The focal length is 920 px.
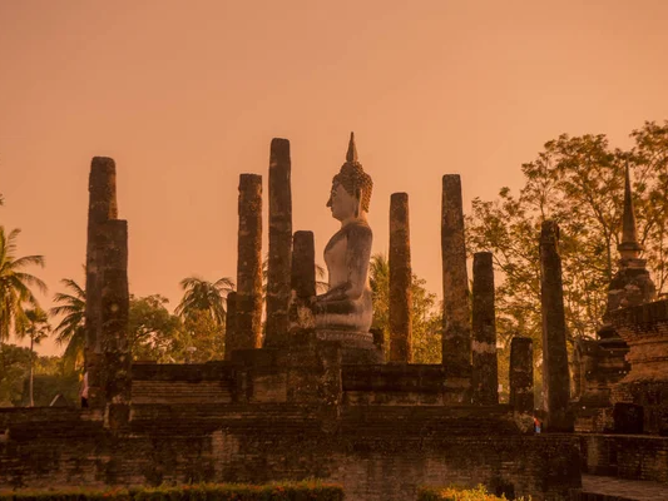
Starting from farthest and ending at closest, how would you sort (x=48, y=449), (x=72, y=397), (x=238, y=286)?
(x=72, y=397), (x=238, y=286), (x=48, y=449)

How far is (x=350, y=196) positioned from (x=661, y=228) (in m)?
13.7

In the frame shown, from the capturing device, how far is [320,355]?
1592cm

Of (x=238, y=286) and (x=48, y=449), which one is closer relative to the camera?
(x=48, y=449)

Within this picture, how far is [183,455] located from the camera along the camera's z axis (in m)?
14.2

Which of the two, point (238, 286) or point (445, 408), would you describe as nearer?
point (445, 408)

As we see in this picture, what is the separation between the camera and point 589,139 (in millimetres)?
31752

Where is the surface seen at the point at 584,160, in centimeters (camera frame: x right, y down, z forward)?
(866, -309, 3180)

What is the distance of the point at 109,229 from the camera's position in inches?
628

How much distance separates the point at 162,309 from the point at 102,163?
26084 mm

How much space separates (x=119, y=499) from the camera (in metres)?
11.3

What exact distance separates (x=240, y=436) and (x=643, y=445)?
675cm

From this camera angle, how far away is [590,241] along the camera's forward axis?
32.3 meters

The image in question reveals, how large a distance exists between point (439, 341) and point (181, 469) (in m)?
26.9

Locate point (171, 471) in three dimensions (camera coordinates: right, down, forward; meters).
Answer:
(-2.49, 3.38, 14.12)

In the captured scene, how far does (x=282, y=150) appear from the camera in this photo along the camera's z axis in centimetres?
2281

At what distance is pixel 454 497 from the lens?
34.5 ft

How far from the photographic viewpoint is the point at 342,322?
2122 cm

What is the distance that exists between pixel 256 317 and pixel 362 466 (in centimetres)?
983

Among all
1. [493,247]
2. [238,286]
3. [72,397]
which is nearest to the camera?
[238,286]

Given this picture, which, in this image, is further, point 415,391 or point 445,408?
point 415,391

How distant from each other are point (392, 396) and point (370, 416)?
157 inches

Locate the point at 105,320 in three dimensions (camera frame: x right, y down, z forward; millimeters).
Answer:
(-3771, 1150, 15292)
